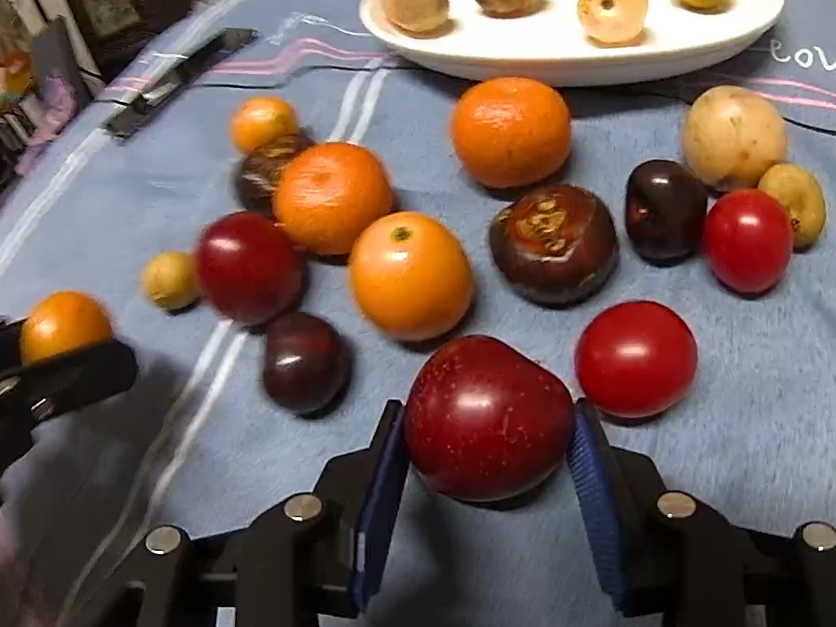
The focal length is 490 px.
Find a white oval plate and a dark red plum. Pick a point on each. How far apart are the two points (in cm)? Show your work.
White oval plate: at (740, 30), depth ~ 17.6 cm
Dark red plum: at (487, 417), depth ~ 9.8 cm
Offset in the image plane ~ 17.8 cm
Depth offset = 17.6 - 9.8 = 7.8 cm
Distance = sqrt(offset in the image plane**2 + depth offset**2) = sqrt(17.8**2 + 7.8**2) = 19.4 cm
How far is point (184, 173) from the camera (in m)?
0.248
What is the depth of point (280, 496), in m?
0.130
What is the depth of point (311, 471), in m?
0.134
